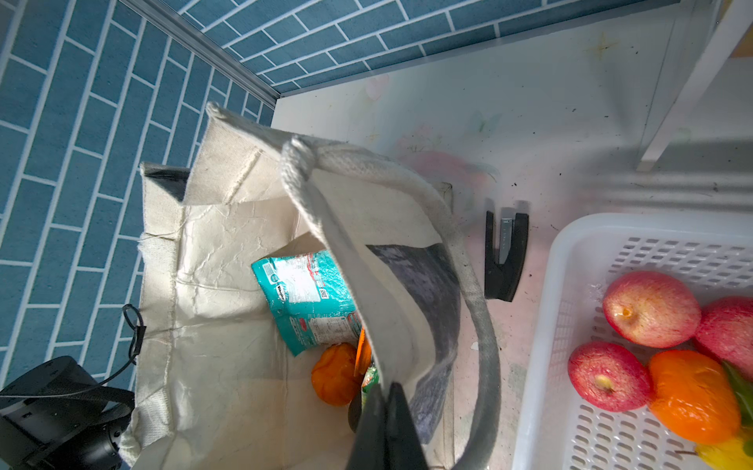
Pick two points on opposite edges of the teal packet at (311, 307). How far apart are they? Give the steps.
Physical span ≈ 11.2 cm
Edge pixels: (289, 256), (328, 344)
Span in pixels = sqrt((328 - 289)^2 + (344 - 256)^2) = 96 px
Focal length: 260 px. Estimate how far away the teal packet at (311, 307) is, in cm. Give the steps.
Depth = focal length * physical span / span in pixels = 260 * 11.2 / 96 = 30.3 cm
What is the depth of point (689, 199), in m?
0.262
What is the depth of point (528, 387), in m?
0.215
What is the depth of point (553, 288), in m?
0.219
